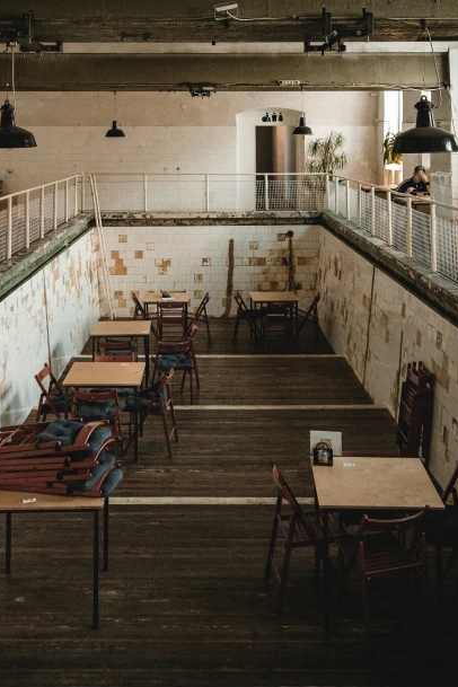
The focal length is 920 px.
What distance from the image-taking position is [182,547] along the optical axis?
21.2 ft

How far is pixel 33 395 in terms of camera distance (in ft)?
33.1

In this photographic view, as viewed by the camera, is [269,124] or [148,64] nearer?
[148,64]

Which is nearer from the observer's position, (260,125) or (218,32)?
(218,32)

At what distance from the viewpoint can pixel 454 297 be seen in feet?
23.5

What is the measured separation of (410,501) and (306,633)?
97 centimetres

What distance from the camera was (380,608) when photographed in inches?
219

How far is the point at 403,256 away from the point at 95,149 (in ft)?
40.3

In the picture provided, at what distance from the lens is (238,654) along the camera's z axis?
16.6 ft

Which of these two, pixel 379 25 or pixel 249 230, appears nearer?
pixel 379 25

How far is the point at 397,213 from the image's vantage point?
33.5ft

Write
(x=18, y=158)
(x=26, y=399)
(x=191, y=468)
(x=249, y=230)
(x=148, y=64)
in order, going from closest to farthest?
1. (x=191, y=468)
2. (x=26, y=399)
3. (x=148, y=64)
4. (x=249, y=230)
5. (x=18, y=158)

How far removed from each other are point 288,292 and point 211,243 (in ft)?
10.5

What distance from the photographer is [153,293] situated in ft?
46.2

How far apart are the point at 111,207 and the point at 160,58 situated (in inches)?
206

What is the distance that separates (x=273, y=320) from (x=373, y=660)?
10441 millimetres

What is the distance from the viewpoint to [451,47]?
13214 millimetres

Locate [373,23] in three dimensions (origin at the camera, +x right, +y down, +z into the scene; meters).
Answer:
(0.95, -2.10, 6.07)

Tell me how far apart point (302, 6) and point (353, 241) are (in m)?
6.83

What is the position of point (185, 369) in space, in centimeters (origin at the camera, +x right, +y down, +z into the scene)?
(-49, 30, 1046)

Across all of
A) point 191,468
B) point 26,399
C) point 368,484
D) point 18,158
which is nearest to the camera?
point 368,484

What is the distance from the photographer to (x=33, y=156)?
20.4 metres

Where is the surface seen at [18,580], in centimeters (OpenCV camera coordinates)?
(-136, 154, 593)
